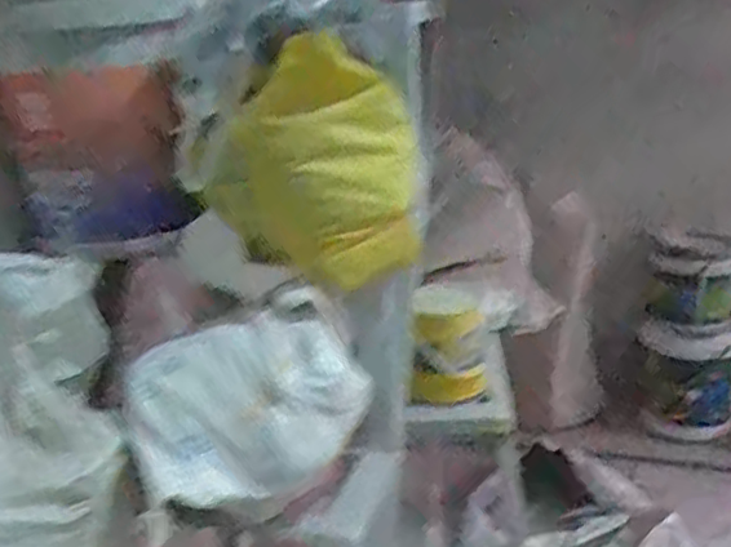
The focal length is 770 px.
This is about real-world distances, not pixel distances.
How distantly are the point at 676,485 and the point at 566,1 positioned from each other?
109.8 cm

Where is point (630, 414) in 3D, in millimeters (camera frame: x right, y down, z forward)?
(608, 324, 1774)

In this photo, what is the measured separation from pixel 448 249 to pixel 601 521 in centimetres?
67.8

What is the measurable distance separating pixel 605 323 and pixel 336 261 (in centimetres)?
113.8

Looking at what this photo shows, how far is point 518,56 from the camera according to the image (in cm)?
165.1

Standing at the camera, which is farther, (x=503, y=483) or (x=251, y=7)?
(x=503, y=483)

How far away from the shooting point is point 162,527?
770 millimetres

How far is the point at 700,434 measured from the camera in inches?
69.18

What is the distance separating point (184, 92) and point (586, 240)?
1.259 m

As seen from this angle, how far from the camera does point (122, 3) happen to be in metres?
0.504

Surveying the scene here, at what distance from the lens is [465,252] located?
1.281 meters

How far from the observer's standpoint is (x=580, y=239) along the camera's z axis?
5.910 ft

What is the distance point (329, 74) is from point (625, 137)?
46.72 inches

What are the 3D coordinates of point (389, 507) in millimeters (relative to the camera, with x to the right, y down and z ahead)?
(34, 329, 1087)

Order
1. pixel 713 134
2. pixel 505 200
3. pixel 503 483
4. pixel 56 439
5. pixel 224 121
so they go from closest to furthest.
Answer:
pixel 224 121 → pixel 56 439 → pixel 505 200 → pixel 503 483 → pixel 713 134

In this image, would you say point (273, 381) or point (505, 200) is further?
point (505, 200)

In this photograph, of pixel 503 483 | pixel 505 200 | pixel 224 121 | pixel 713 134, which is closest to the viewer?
pixel 224 121

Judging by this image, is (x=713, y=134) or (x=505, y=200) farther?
(x=713, y=134)

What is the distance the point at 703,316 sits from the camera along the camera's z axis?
173.8 cm

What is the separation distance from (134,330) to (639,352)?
1204 mm

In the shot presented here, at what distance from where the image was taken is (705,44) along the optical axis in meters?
1.715

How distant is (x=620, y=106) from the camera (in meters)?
1.754

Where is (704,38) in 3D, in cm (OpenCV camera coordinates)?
(74.9, -52.1, 171.1)
